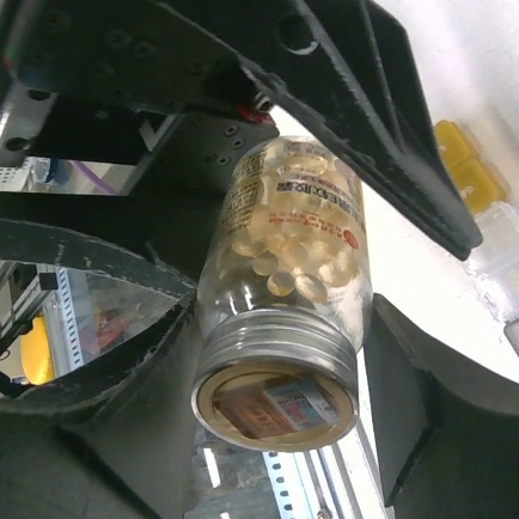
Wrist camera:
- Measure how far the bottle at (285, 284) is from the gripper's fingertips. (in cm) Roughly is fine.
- My estimate: 4 centimetres.
